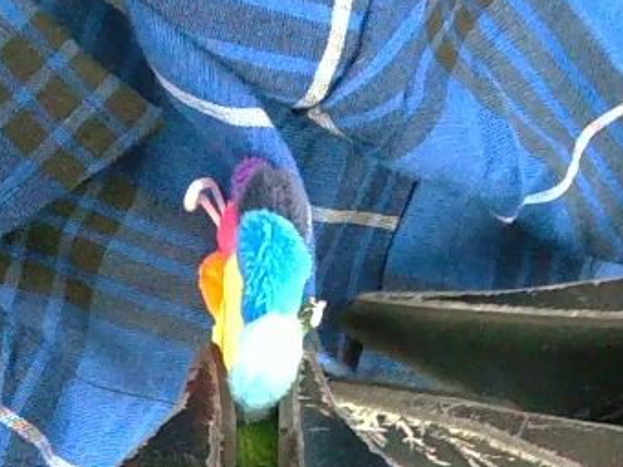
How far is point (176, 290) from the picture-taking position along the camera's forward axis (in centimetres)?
15.8

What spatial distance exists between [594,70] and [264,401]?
117 mm

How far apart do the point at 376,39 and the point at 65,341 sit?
3.53 inches

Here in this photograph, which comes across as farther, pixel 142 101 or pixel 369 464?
pixel 142 101

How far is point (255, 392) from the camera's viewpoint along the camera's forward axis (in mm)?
112

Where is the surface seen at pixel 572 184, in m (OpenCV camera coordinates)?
(0.064, -0.012, 0.180)

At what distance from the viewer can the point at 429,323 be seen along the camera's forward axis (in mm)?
171

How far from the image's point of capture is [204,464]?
0.09 metres

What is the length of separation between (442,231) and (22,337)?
107mm

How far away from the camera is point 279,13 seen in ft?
0.40

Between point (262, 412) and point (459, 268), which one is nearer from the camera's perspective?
point (262, 412)

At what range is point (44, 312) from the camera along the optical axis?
148mm

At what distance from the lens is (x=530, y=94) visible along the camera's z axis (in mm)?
172

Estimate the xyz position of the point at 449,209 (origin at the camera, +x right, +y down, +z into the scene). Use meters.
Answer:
(0.035, -0.006, 0.187)

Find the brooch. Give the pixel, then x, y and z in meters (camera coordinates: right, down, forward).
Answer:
(273, 277), at (-0.006, 0.007, 0.117)

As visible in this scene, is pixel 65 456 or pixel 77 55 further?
pixel 65 456

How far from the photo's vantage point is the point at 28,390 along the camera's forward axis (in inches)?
5.92

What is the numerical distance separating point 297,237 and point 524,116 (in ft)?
0.25
